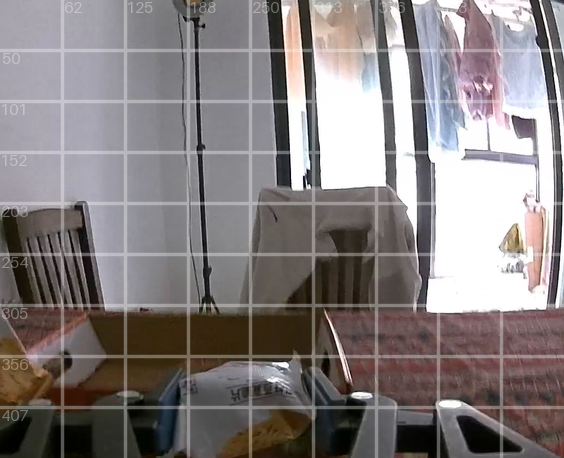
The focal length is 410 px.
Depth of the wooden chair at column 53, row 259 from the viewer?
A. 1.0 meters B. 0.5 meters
A.
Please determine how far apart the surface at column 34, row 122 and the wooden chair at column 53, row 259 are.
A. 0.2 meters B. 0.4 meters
B.
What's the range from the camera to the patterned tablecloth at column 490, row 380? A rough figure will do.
0.4 meters
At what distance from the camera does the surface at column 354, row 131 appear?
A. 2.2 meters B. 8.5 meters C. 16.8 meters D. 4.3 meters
A.
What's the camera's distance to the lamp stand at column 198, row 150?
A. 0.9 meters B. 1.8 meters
B.
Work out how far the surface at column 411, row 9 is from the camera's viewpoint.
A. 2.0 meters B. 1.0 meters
A.
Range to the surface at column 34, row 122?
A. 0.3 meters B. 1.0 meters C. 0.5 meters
B.
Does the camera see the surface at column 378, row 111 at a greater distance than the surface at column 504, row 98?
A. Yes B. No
B.
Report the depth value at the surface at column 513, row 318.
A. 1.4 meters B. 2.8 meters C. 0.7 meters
C.
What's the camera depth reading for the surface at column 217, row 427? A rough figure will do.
0.1 meters
